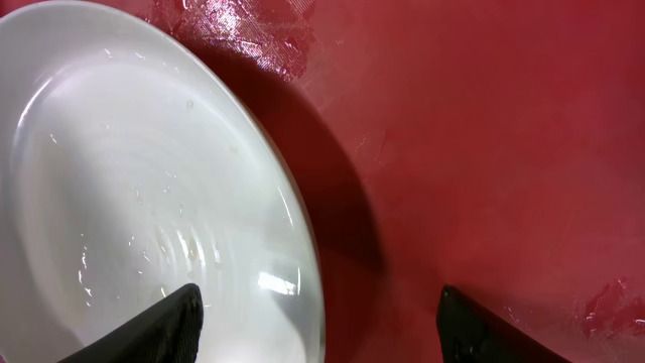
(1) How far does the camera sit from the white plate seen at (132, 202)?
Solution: The depth is 120 millimeters.
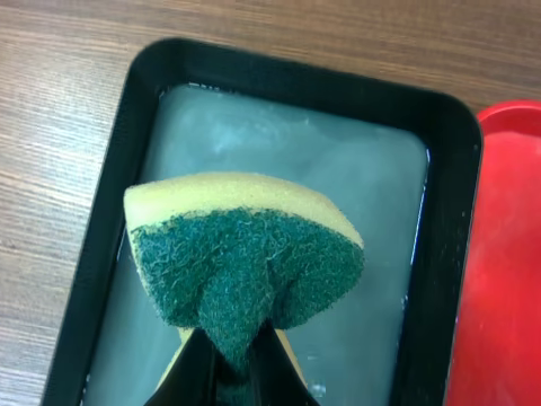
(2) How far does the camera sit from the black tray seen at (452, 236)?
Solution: The depth is 200 millimeters.
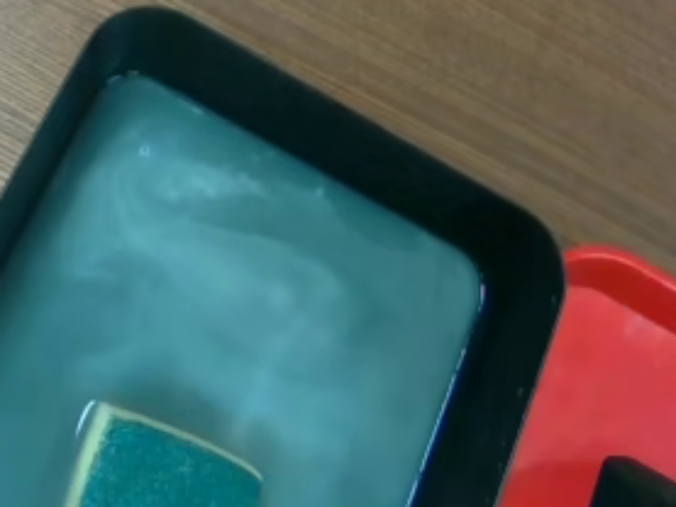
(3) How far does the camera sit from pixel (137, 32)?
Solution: The depth is 258 millimeters.
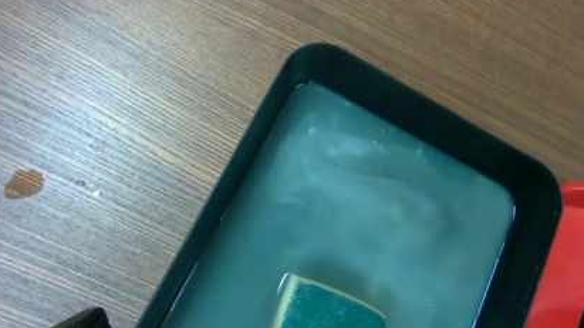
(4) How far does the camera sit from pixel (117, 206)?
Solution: The depth is 272 millimeters.
